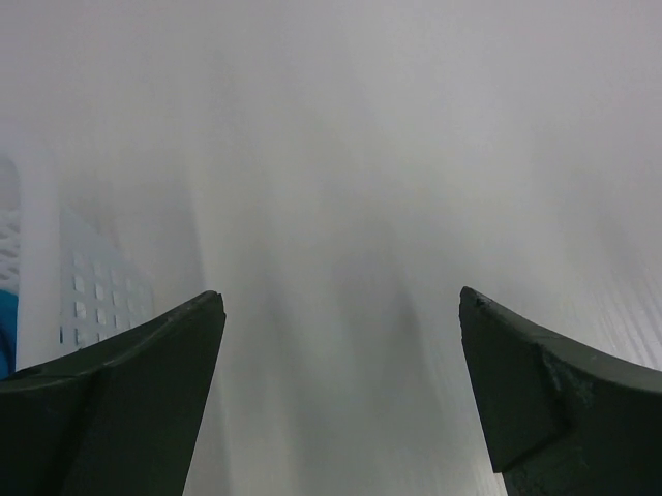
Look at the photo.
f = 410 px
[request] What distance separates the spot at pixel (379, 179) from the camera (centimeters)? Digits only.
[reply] 21.8
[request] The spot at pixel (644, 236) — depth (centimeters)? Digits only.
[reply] 17.9
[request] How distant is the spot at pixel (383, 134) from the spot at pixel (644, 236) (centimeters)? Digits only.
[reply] 13.4
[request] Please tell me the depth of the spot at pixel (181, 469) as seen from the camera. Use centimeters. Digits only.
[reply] 11.2
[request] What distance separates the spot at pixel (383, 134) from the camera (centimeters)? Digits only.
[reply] 22.5
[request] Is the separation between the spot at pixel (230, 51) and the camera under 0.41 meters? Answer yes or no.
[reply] yes
